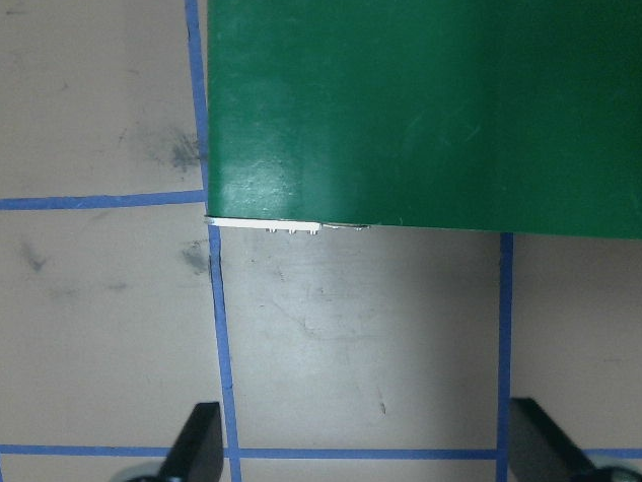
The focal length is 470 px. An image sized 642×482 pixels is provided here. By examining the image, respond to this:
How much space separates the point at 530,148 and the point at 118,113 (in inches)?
12.58

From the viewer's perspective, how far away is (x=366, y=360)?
40.8cm

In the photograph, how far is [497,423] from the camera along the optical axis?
407 millimetres

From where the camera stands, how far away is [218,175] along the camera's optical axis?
0.315 metres

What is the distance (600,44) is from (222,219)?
0.867 ft

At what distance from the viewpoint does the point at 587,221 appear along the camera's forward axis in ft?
0.981

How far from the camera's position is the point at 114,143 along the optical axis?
395 millimetres

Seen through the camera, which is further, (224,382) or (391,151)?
(224,382)

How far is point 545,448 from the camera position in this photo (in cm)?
11.9

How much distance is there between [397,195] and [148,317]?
0.252 m

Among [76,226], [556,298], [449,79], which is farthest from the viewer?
[76,226]

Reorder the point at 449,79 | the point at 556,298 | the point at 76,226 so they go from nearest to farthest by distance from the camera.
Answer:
1. the point at 449,79
2. the point at 556,298
3. the point at 76,226

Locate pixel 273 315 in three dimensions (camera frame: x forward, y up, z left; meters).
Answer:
(0.409, -0.064, 0.041)

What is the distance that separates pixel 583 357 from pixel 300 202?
0.274m

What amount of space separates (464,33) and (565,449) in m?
0.254

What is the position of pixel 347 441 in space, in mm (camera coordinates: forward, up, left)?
(423, -181, -24)

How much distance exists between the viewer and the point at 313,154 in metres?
0.308

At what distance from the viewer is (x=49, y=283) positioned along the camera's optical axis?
1.389 feet

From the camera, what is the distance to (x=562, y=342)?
0.389 metres

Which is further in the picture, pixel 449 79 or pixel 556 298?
pixel 556 298

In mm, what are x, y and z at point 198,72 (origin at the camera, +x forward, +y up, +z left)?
(378, 136, 99)

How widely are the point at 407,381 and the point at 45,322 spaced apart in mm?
331

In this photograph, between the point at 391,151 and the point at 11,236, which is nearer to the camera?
the point at 391,151
